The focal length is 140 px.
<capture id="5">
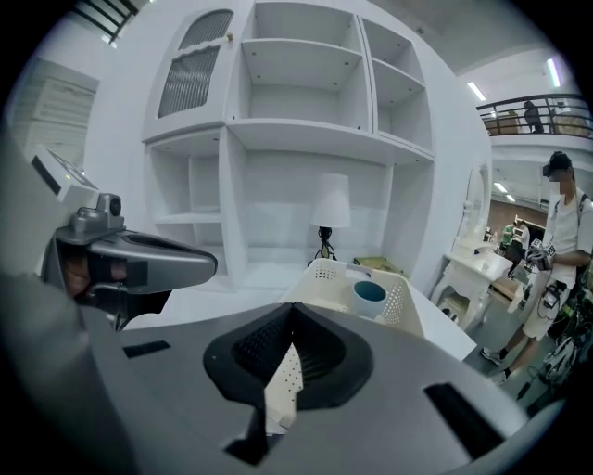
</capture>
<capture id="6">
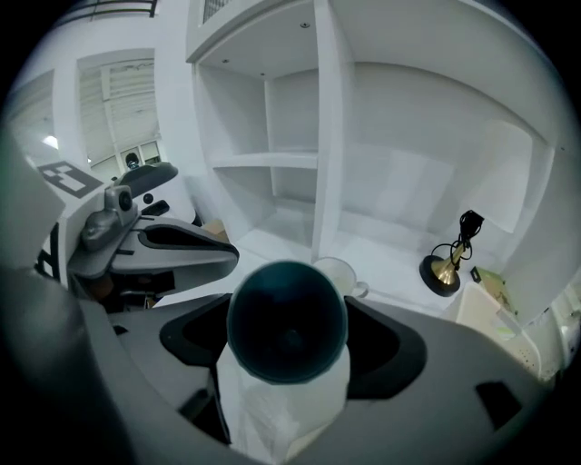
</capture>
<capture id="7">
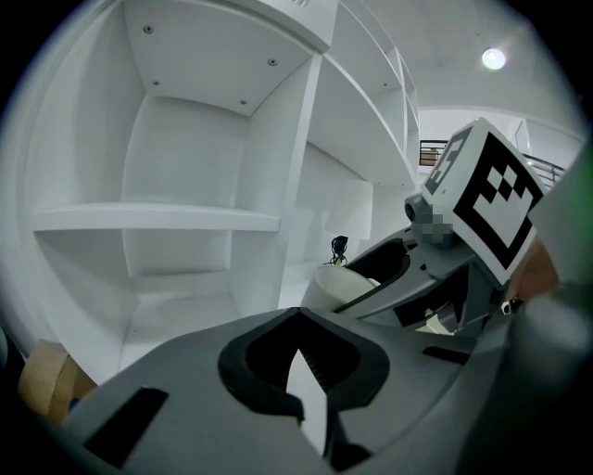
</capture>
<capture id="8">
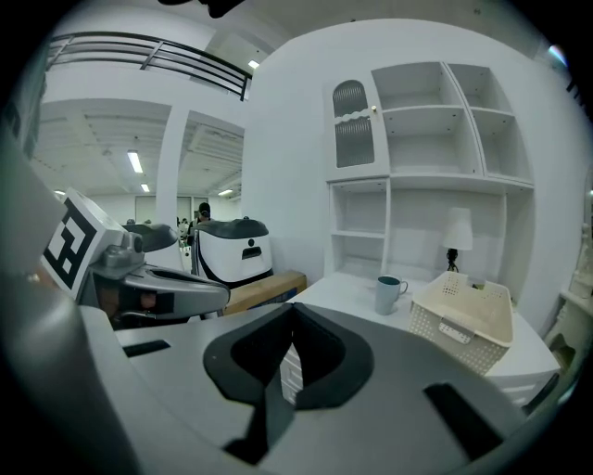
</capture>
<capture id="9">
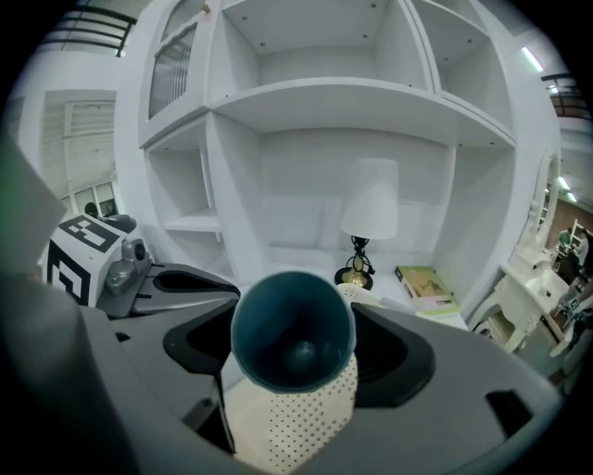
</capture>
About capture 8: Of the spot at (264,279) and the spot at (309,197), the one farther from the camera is the spot at (309,197).
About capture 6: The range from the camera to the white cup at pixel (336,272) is 22.9 cm.
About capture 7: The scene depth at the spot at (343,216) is 39.7 cm.
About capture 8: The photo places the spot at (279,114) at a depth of 117.7 cm.
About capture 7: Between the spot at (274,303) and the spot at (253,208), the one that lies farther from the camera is the spot at (253,208).
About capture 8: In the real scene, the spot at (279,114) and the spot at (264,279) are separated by 156.8 cm, point to point.
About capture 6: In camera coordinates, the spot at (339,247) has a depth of 38.6 cm.
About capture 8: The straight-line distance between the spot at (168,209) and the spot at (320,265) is 157.7 cm.
